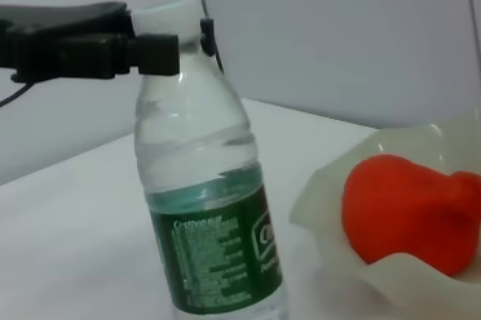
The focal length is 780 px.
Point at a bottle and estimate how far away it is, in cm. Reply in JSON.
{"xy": [198, 167], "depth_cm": 39.7}
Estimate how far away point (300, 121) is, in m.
0.805
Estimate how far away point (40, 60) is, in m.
0.371
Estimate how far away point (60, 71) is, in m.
0.376
